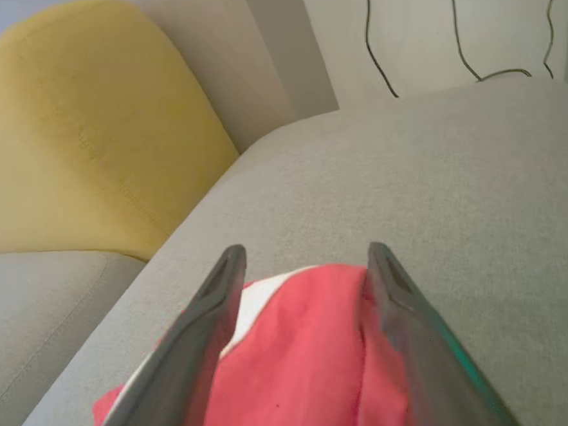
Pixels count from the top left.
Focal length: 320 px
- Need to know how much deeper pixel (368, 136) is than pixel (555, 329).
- 26.2 cm.
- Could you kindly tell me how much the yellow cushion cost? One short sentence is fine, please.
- I'm afraid the photo can't show what the yellow cushion cost, so I can't tell.
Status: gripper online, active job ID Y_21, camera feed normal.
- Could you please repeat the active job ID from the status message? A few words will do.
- Job ID Y_21
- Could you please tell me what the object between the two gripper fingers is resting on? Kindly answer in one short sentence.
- The red and white cloth is resting on the grey seat of what looks like a sofa.
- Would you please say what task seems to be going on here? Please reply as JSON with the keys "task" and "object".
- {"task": "picking up or placing a cloth", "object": "red and white cloth"}
